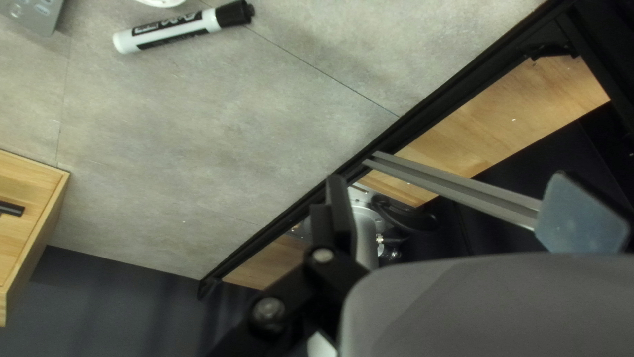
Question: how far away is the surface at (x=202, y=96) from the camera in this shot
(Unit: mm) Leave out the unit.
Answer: 358

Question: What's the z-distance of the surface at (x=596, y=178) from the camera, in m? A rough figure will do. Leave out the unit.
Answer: 0.47

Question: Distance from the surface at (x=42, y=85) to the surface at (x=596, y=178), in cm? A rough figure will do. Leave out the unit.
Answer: 66

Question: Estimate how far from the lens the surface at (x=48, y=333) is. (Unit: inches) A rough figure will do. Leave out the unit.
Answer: 26

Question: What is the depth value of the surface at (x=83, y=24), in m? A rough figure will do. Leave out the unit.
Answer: 0.30

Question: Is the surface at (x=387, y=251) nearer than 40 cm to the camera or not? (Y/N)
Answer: N.

